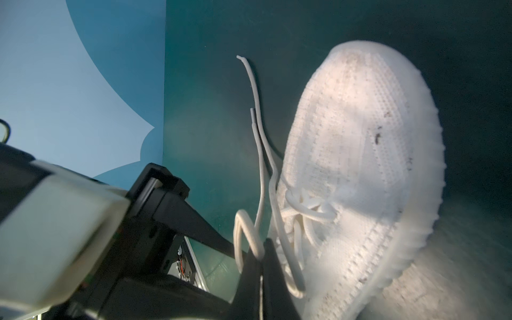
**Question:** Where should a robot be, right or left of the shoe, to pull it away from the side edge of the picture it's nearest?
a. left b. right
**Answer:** a. left

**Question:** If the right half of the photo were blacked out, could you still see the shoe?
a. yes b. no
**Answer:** b. no

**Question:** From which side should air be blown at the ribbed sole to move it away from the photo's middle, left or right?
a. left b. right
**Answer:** a. left

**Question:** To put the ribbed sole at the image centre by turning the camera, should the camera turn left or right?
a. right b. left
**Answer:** a. right

